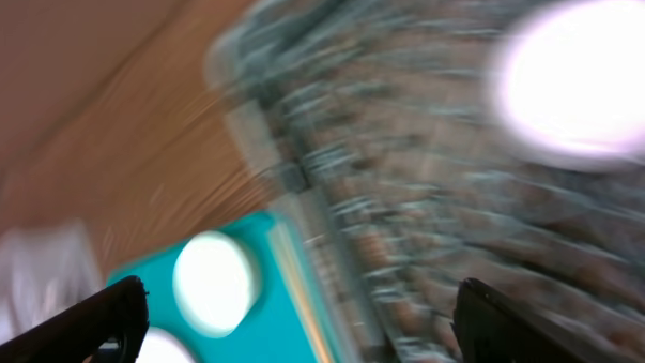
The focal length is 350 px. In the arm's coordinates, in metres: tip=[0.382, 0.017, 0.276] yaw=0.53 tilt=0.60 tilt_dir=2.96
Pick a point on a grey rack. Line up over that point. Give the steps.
Grey rack: pixel (420, 192)
Spot straight below the gripper: (431, 193)
Offset right in the image ≈ -0.010 m
Offset up in the image ≈ 0.000 m
Image right, in the arm's axes = (cos(yaw), sin(yaw)) = (cos(0.53), sin(0.53)) = (0.863, 0.506)
Image up, in the arm's axes = (-sin(yaw), cos(yaw)) = (-0.506, 0.863)
Move = offset right × image right + offset up × image up = -0.010 × (0.863, 0.506) + 0.000 × (-0.506, 0.863) = (-0.009, -0.005) m
Target = tip + move = (0.382, 0.017) + (-0.009, -0.005) = (0.373, 0.012) m
Length of the move = √((-0.009)² + (-0.005)²) = 0.010 m
Lined up already (within 0.02 m)? 0.010 < 0.02, so yes
